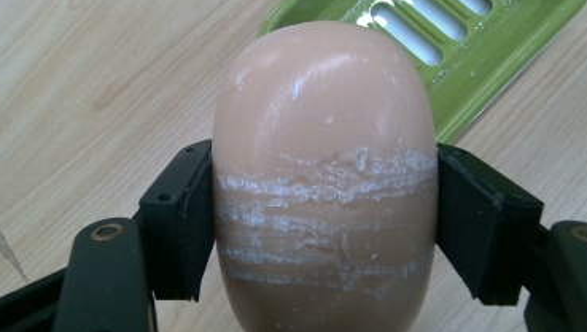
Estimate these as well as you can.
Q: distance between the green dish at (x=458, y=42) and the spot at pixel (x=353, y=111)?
Approximately 12.9 cm.
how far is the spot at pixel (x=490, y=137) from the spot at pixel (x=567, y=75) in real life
Approximately 4.8 cm.
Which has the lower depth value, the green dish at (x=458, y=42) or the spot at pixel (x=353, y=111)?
The spot at pixel (x=353, y=111).
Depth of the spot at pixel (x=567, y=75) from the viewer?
Approximately 17.0 cm.
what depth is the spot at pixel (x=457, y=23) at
Approximately 16.9 cm.
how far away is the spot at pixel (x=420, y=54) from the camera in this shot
Approximately 17.0 cm.
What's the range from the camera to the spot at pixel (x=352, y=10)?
Approximately 17.4 cm.
